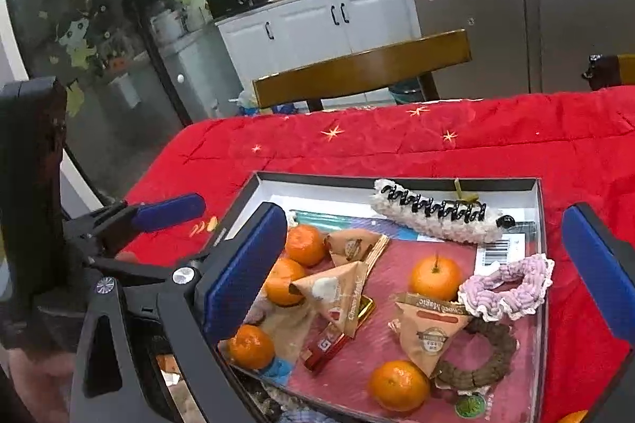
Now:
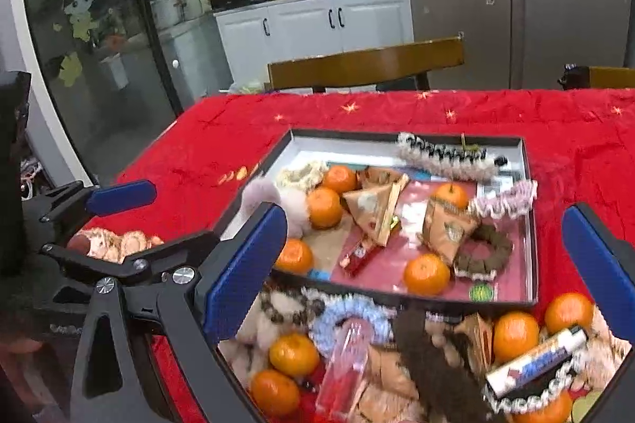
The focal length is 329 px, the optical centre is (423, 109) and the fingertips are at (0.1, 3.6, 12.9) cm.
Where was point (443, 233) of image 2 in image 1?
[417, 343]
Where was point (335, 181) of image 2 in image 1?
[298, 248]
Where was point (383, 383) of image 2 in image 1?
out of view
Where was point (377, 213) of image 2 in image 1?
[340, 301]
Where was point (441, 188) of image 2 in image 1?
[424, 263]
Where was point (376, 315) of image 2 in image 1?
out of view
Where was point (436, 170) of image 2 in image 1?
[423, 229]
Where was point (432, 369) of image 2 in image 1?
out of view
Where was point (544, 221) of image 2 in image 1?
[562, 298]
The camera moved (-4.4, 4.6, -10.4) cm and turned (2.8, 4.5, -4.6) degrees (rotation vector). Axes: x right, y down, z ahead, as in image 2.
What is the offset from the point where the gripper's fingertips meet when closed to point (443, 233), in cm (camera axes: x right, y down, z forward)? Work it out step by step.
Match in image 1: (417, 343)
Lens distortion: too large to triangulate
Depth ≈ 25.8 cm
Right of the camera ≈ 1.6 cm
Down from the camera ≈ 10.2 cm
Offset = (right, down, depth) - fingertips = (1.6, 10.2, 25.8) - (0.1, 3.6, 12.9) = (1.5, 6.6, 12.9) cm
Between the fingers? no
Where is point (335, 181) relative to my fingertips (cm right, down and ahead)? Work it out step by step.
Match in image 1: (298, 248)
Lens distortion: too large to triangulate
Depth ≈ 34.4 cm
Right of the camera ≈ -9.6 cm
Down from the camera ≈ 7.9 cm
Offset = (right, down, depth) - fingertips = (-9.6, 7.9, 34.4) - (0.1, 3.6, 12.9) = (-9.7, 4.3, 21.5) cm
Between the fingers? no
